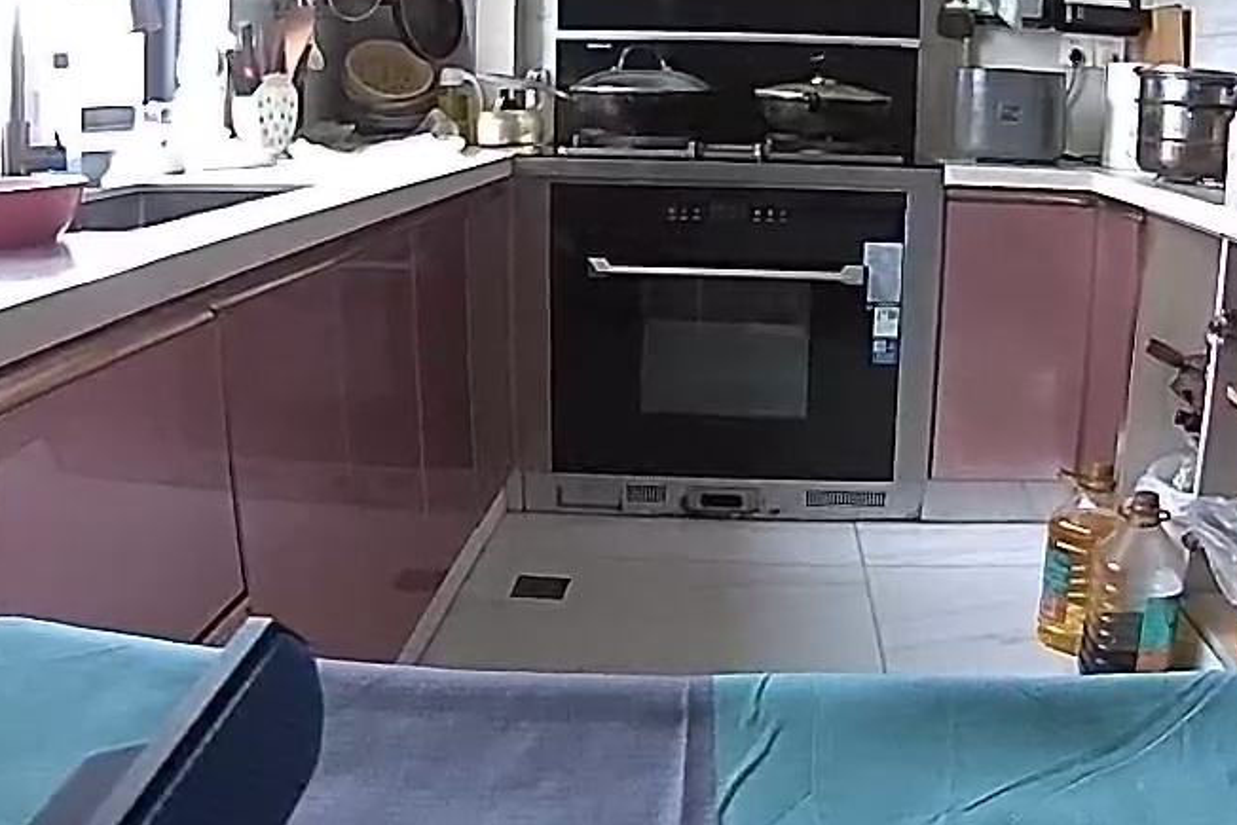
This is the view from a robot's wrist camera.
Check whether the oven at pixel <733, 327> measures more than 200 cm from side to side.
no
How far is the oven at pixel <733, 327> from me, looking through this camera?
It's roughly 246.6 cm from the lens.
